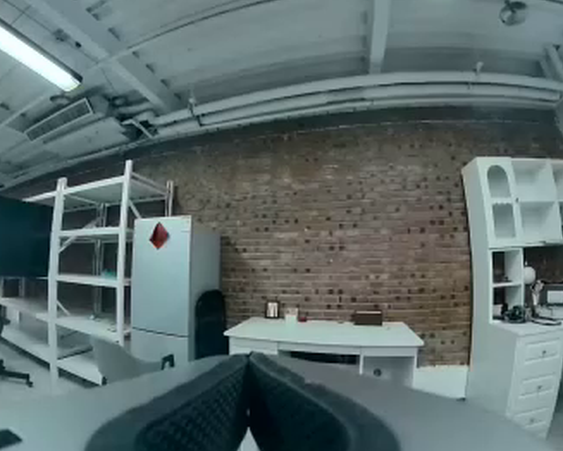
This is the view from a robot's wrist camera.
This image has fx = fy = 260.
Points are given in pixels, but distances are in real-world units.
The estimated distance from the point at 152,210 to the point at 216,152 is 0.87 metres.
Seen from the camera, the point at 381,303 lies at a depth of 1.93 metres.
Depth-wise, of the point at 293,0 and the point at 216,152, the nearer is the point at 293,0.
